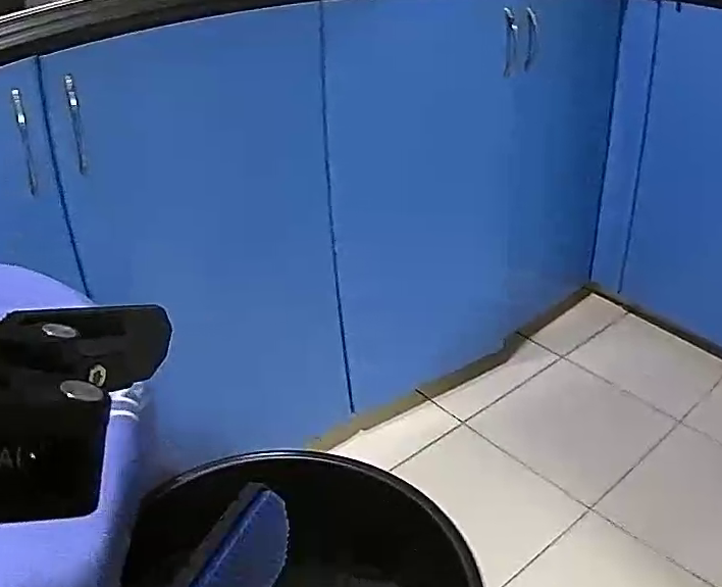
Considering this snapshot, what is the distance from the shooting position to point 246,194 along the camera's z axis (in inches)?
32.29

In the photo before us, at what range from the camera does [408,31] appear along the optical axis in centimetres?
85.4

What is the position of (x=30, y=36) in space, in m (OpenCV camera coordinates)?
(-0.372, -0.268, 0.568)

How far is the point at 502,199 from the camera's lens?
1.12 m

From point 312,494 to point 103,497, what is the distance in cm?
14.7

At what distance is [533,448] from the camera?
42.02 inches

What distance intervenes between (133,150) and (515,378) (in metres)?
0.87

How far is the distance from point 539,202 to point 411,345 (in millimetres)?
385

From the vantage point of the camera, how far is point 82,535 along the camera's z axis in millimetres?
242

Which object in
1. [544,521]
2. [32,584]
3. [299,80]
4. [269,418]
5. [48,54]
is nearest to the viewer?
[32,584]

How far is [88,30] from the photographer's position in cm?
60.8

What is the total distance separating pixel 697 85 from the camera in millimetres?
1050

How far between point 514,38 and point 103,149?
675 millimetres

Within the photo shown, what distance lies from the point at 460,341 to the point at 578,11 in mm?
679

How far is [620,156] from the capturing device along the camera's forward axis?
49.90 inches

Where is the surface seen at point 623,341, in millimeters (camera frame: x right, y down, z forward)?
(585, 108, 1314)

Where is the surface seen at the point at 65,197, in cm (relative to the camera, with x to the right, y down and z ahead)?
(-35.0, -11.0, 67.0)

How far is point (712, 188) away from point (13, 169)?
3.935 feet

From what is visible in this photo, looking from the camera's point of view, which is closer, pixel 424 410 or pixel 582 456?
pixel 582 456

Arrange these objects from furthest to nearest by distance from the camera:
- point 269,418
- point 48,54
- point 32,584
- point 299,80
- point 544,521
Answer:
point 269,418
point 544,521
point 299,80
point 48,54
point 32,584

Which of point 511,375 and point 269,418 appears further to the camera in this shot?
point 511,375

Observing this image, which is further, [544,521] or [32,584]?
[544,521]

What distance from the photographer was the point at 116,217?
72.0 centimetres
